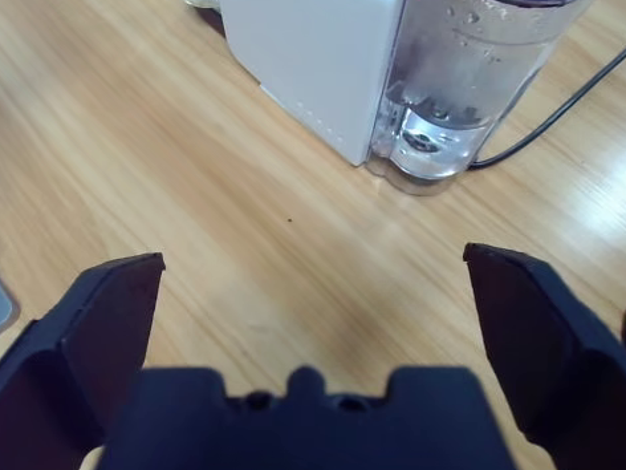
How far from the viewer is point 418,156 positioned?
298 millimetres

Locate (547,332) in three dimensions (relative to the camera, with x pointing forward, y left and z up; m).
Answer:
(0.081, -0.049, -0.020)

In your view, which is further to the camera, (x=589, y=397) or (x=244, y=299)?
(x=244, y=299)

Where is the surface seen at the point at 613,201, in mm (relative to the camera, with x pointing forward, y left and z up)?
(336, -250, 28)

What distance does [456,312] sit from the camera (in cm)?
29.0

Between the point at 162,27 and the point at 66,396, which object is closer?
the point at 66,396

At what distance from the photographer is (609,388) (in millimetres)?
68

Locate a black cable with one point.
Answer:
(592, 82)

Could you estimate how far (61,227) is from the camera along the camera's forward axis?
310mm

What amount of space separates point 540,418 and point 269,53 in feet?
1.06

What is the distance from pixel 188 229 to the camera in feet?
1.03

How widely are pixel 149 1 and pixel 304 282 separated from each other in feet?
1.13

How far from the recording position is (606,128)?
370mm

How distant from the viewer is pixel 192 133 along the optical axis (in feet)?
1.16

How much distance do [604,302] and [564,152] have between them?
13.6cm

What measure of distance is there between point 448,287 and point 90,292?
0.26 metres

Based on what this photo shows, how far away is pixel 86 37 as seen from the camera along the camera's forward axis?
0.40 metres

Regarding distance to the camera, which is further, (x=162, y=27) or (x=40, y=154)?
(x=162, y=27)
